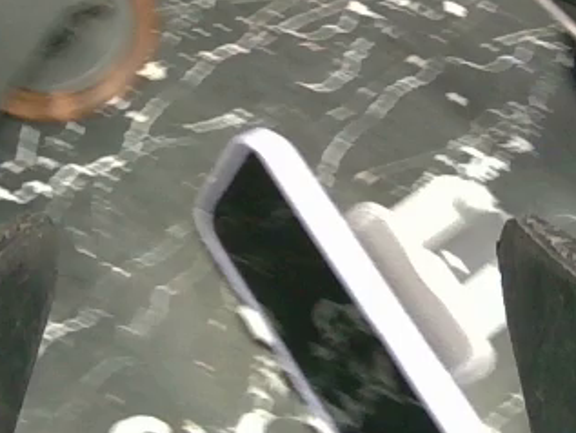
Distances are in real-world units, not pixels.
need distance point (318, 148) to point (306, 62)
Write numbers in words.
Four centimetres.
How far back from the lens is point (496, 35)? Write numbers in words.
Thirty-nine centimetres.
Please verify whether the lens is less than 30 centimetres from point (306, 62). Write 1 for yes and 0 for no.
0
